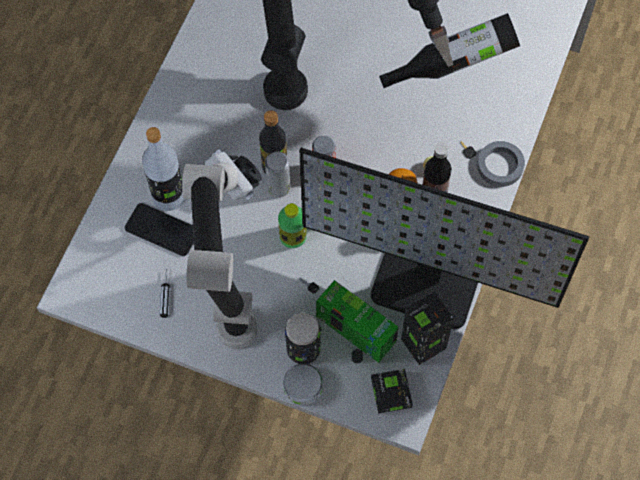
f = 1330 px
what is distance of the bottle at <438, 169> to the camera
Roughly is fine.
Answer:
2.9 metres
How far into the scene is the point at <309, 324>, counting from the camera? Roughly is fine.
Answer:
2.8 metres
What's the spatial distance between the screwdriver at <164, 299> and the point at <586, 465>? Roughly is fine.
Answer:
1.3 metres
